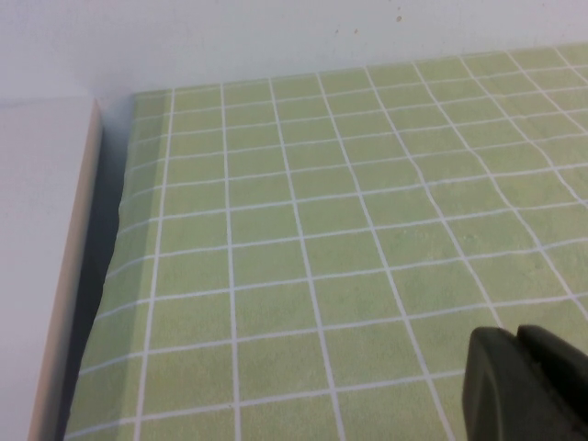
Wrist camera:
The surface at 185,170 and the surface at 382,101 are 20.9 centimeters apart.
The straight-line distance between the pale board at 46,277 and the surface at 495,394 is 35.4 centimeters.
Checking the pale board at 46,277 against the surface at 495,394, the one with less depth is the surface at 495,394.
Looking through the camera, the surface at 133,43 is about 56.0 centimeters away.
